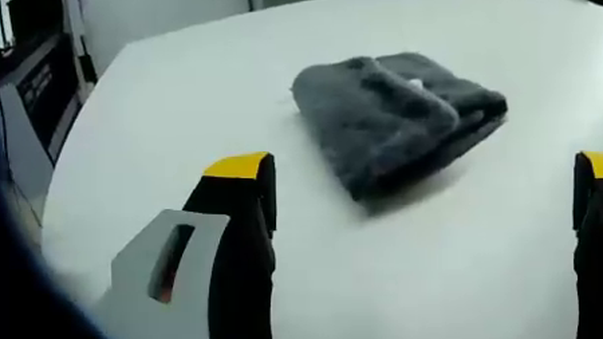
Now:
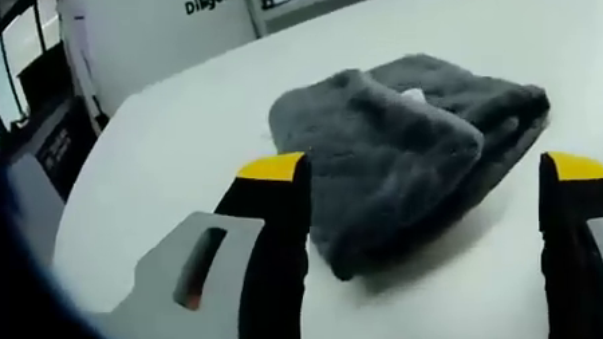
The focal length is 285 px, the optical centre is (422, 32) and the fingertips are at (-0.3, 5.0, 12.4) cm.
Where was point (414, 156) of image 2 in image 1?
[412, 123]
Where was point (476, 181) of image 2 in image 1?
[448, 150]
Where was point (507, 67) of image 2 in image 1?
[481, 75]
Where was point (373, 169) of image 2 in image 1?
[383, 127]
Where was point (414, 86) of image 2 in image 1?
[415, 77]
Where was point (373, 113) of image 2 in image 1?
[383, 91]
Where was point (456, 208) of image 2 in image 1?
[434, 162]
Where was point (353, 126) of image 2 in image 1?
[367, 98]
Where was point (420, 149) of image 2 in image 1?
[415, 119]
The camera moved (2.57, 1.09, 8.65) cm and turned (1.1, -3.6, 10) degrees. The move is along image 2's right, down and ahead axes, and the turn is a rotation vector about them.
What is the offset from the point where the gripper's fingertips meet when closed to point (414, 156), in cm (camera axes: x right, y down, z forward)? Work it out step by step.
In image 1: (412, 123)
Lens distortion: small
Without the rotation = (412, 123) rotated by (-1.1, 3.6, -10) degrees = (446, 128)
Disparity in x = 446 - 414 = 32 px
Pixels from centre = 446 - 422 = 24 px
Depth = (focal length * move right - pixels from centre * move ahead) / disparity = (285 * 2.57 - 24 * 8.65) / 32 = (732.45 - 207.6) / 32 = 524.85 / 32 = 16.4 cm
Right of the camera: about -0.5 cm
Down from the camera: about 7.6 cm
Offset = (right, down, depth) - fingertips = (-0.5, 7.6, 16.4) - (-0.3, 5.0, 12.4) = (-0.2, 2.6, 4.0) cm
Between the fingers? no
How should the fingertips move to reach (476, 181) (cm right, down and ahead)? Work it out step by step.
In image 1: (448, 150)
Lens distortion: too large to triangulate
Depth: about 17.9 cm
Right of the camera: about 3.8 cm
Down from the camera: about 10.5 cm
Offset = (right, down, depth) - fingertips = (3.8, 10.5, 17.9) - (-0.3, 5.0, 12.4) = (4.1, 5.5, 5.5) cm
Between the fingers? no
